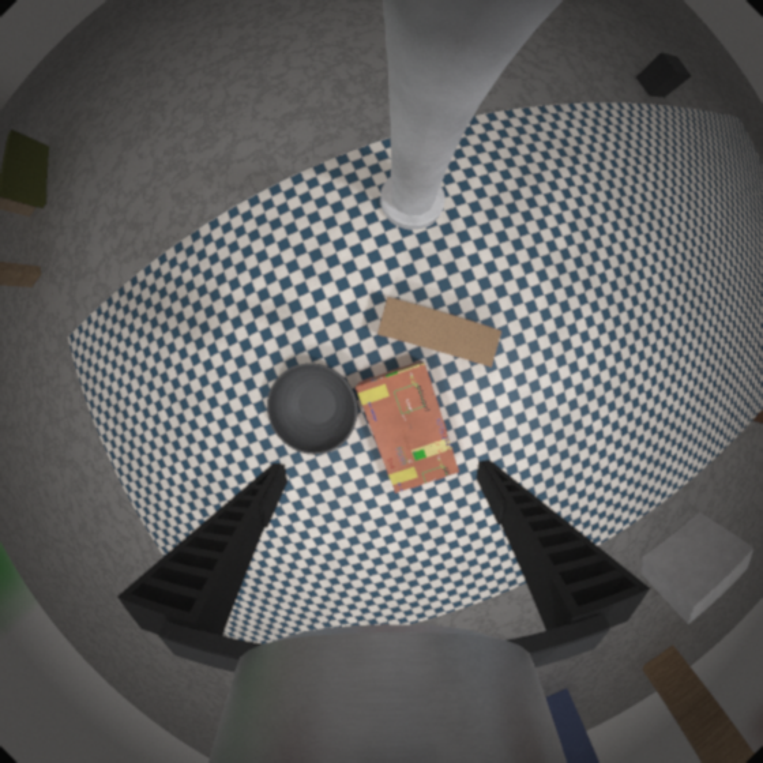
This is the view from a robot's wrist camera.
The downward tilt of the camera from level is 82°.
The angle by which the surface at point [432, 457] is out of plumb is 90°.
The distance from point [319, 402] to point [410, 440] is 0.14 meters.
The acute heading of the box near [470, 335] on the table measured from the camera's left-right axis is 15°.
